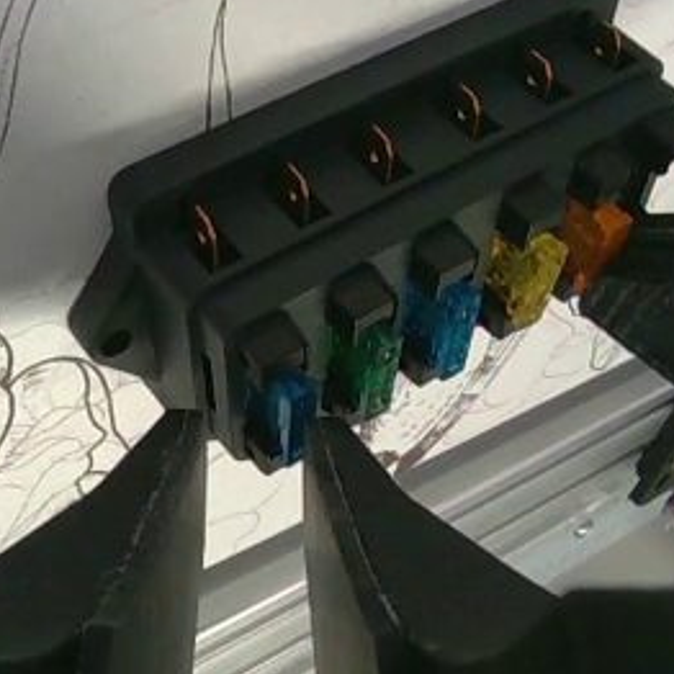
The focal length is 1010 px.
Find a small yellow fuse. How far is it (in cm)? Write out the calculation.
Location: (523, 273)
Edges: (487, 272), (553, 284)
Size in the image = sqrt((553 - 487)**2 + (284 - 272)**2) = 67 px
Real size ~ 1.1 cm
Distance from the camera = focal length * real size / size in the image = 1010 * 1.1 / 67 = 16.6 cm
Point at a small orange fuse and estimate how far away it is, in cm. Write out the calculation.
Location: (598, 235)
Edges: (577, 290), (603, 204)
Size in the image = sqrt((603 - 577)**2 + (290 - 204)**2) = 90 px
Real size ~ 1.5 cm
Distance from the camera = focal length * real size / size in the image = 1010 * 1.5 / 90 = 16.8 cm
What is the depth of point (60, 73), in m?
0.126
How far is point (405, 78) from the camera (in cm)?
15.3
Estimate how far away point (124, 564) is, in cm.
8.8
